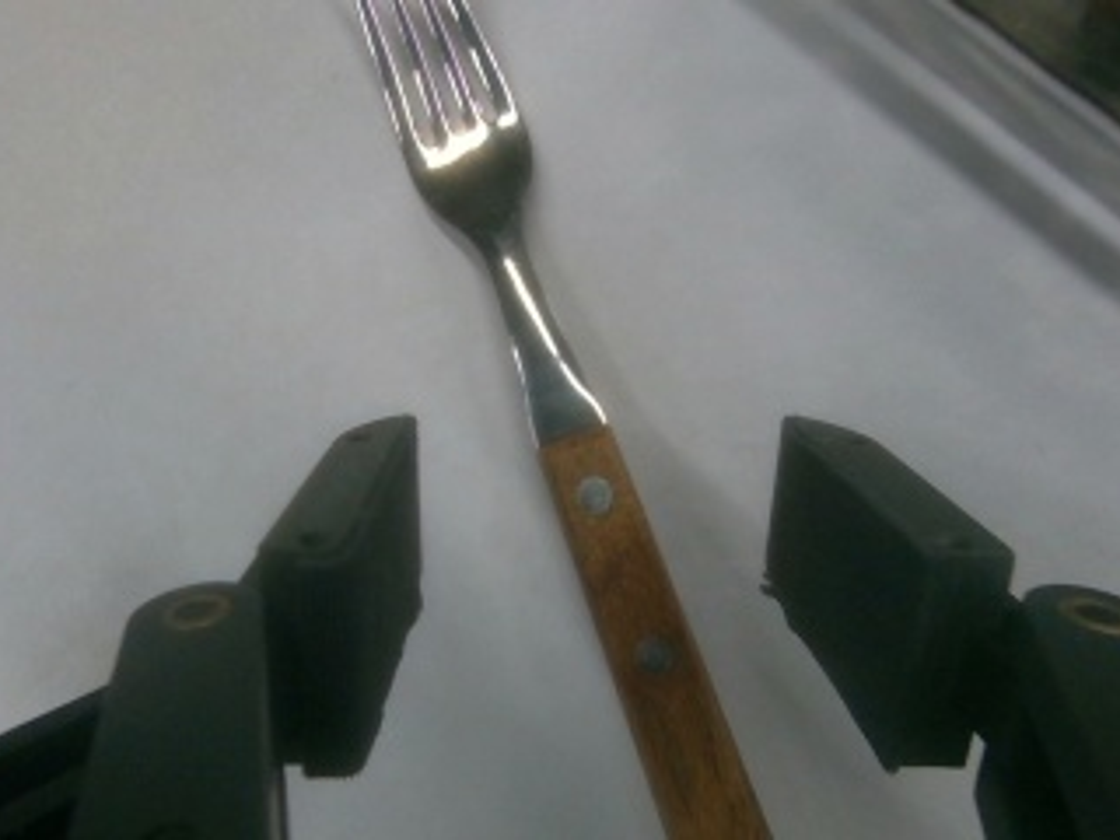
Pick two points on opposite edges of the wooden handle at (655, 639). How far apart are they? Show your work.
Physical size ≈ 1.4 cm
Edge pixels: (606, 659), (688, 627)
Size in the image = √((688 - 606)² + (659 - 627)²) = 88 px
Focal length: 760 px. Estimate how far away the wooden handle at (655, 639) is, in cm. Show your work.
Depth = focal length × physical size / size in the image = 760 × 1.4 / 88 = 12.1 cm
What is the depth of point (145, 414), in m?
0.15
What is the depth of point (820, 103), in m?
0.14
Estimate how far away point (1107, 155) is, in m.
0.13
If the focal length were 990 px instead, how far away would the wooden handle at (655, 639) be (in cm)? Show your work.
Depth = focal length × physical size / size in the image = 990 × 1.4 / 88 = 15.8 cm
